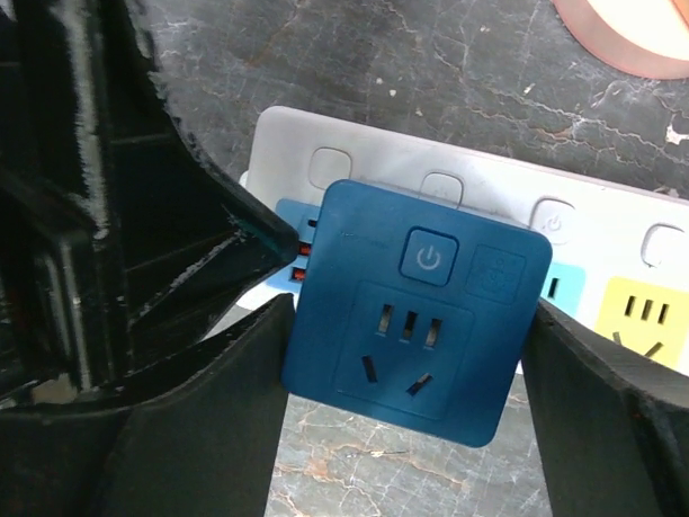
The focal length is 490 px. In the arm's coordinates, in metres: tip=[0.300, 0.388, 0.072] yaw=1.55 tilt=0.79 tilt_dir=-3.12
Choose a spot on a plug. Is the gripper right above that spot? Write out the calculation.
Plug: pixel (426, 274)
Where the gripper would land: (406, 303)
Offset right in the image ~ 0.007 m
Offset up in the image ~ 0.013 m
Image right, in the arm's axes = (cos(yaw), sin(yaw)) = (cos(1.55), sin(1.55)) = (0.021, 1.000)
Image up, in the arm's axes = (-sin(yaw), cos(yaw)) = (-1.000, 0.021)
Move = offset right * image right + offset up * image up = 0.007 * (0.021, 1.000) + 0.013 * (-1.000, 0.021) = (-0.013, 0.007) m
Goal = tip + move = (0.300, 0.388) + (-0.013, 0.007) = (0.287, 0.395) m
Length of the move = sqrt((-0.013)**2 + 0.007**2) = 0.015 m
Lined up (within 0.02 m)? 0.015 < 0.02, so yes
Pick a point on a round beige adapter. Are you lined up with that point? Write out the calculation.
Round beige adapter: pixel (622, 18)
Where the gripper would land: (406, 303)
Offset right in the image ~ 0.074 m
Offset up in the image ~ 0.095 m
Image right, in the arm's axes = (cos(yaw), sin(yaw)) = (cos(1.55), sin(1.55)) = (0.021, 1.000)
Image up, in the arm's axes = (-sin(yaw), cos(yaw)) = (-1.000, 0.021)
Move = offset right * image right + offset up * image up = 0.074 * (0.021, 1.000) + 0.095 * (-1.000, 0.021) = (-0.093, 0.076) m
Goal = tip + move = (0.300, 0.388) + (-0.093, 0.076) = (0.207, 0.464) m
Length of the move = sqrt((-0.093)**2 + 0.076**2) = 0.120 m
Lined up (within 0.02 m)? 0.120 >= 0.02, so no
